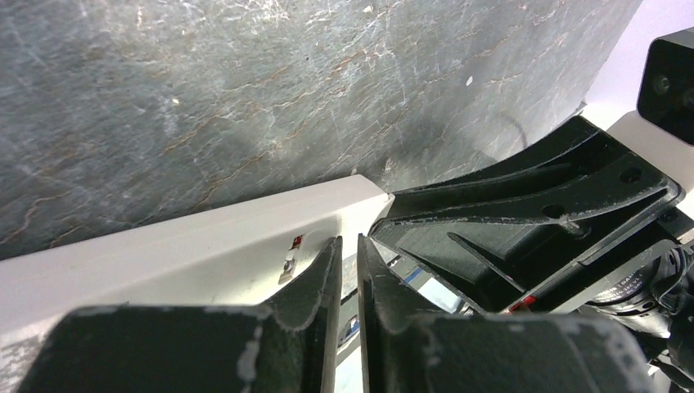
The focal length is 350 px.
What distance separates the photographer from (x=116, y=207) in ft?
0.30

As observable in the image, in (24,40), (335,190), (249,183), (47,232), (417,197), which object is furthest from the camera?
(417,197)

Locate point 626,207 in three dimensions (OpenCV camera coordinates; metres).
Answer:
(0.118, 0.005, 0.150)

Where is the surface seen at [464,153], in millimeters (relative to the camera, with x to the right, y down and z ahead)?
(88, -34, 278)

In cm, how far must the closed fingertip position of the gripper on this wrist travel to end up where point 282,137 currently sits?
5.3

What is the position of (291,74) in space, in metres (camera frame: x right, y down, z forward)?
(-0.019, -0.038, 0.110)

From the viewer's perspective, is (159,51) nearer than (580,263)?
Yes

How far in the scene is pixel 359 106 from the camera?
14.5 cm

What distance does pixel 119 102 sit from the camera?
0.08m

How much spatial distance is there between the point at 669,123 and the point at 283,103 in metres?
0.18

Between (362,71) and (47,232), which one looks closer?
(47,232)

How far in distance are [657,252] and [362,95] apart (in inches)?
5.81

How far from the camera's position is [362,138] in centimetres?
16.1

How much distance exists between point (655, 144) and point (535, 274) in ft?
0.28

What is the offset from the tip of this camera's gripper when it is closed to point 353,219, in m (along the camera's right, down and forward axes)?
(0.003, -0.010, 0.002)

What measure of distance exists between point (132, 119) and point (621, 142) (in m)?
0.20

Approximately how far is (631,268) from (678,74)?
91 mm

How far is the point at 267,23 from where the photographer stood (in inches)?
3.72

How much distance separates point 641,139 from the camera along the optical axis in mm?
175

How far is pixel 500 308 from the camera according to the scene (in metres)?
0.18

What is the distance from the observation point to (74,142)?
7.7cm

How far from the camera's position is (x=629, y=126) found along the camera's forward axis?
18.4cm

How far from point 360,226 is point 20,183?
0.377ft

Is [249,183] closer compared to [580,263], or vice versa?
[249,183]

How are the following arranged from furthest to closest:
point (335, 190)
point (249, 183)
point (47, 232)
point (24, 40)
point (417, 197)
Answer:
point (417, 197) > point (335, 190) > point (249, 183) > point (47, 232) > point (24, 40)

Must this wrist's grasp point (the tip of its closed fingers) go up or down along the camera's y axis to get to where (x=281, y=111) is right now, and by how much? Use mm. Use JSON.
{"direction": "up", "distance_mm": 47}

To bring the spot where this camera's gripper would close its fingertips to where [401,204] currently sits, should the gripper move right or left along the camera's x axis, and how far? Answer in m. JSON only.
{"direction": "right", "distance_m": 0.027}
